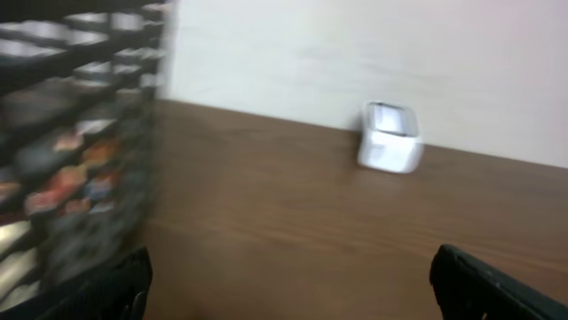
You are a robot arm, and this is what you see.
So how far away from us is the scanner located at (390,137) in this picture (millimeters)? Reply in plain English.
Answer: Seen from the camera, the scanner located at (390,137) lies at a depth of 485 mm.
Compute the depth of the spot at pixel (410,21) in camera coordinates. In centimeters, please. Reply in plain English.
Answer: The spot at pixel (410,21) has a depth from the camera of 53.2 cm.
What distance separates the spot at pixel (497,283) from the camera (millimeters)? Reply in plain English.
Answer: Measured from the camera, the spot at pixel (497,283) is 67 mm away.
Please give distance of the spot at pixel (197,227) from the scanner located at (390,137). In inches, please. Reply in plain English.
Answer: Going straight from the spot at pixel (197,227) to the scanner located at (390,137) covers 13.3 in.
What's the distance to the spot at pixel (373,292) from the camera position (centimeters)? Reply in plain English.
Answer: The range from the camera to the spot at pixel (373,292) is 29.3 cm.
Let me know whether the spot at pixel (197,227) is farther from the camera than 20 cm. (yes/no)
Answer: Yes.
